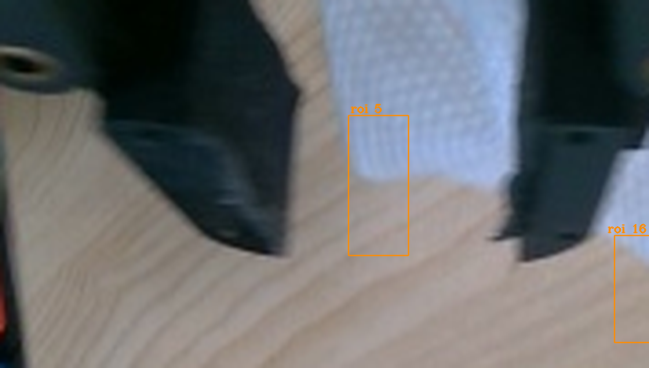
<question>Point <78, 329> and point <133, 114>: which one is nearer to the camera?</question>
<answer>Point <133, 114></answer>
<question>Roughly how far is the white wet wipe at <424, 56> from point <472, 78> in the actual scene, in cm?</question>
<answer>1.2 centimetres</answer>
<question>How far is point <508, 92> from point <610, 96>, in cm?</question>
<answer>10.5 centimetres</answer>
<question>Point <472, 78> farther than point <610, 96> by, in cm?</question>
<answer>10.6 centimetres</answer>
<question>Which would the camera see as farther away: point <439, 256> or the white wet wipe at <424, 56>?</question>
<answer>Point <439, 256></answer>
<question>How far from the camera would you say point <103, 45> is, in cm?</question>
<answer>8.1 centimetres</answer>
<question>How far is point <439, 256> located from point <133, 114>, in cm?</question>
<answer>14.8 centimetres</answer>
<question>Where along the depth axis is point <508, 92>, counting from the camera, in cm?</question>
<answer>17.6 centimetres</answer>
